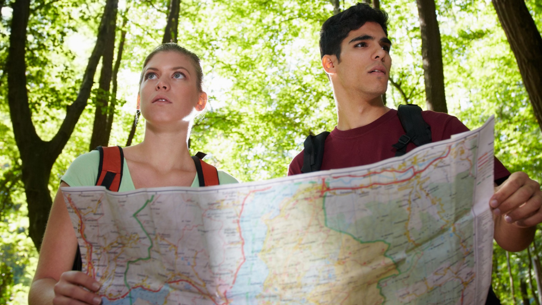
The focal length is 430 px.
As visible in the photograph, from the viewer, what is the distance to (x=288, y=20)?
14.1 metres

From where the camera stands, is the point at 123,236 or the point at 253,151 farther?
the point at 253,151

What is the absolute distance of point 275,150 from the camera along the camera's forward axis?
15469 mm

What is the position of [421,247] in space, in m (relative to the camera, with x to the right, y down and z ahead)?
(0.51, 0.32, 1.45)

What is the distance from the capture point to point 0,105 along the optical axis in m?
13.0

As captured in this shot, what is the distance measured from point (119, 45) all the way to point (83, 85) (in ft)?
21.8

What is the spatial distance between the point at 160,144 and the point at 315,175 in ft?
4.15

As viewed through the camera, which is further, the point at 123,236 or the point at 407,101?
the point at 407,101

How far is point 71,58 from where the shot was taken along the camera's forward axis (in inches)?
375

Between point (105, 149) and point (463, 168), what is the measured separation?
1.63 metres

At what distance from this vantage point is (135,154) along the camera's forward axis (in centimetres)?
230

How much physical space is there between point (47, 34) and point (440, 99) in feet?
26.2

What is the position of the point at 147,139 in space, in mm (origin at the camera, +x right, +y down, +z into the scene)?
(-680, -72, 2377)

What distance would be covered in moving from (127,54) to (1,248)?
34.8 ft

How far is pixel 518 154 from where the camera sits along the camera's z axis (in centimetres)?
1472

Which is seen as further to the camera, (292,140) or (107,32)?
(292,140)

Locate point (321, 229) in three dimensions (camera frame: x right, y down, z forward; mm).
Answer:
(163, 248, 1395)

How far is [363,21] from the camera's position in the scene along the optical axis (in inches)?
112

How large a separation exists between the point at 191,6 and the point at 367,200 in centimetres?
1462

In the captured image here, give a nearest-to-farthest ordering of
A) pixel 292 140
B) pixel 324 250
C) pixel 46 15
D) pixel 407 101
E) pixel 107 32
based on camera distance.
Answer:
pixel 324 250 → pixel 107 32 → pixel 46 15 → pixel 407 101 → pixel 292 140

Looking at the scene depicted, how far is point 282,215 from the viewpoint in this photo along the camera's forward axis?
1.39 meters

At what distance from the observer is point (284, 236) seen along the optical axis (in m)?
1.40

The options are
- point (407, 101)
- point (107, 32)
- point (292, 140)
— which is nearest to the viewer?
point (107, 32)
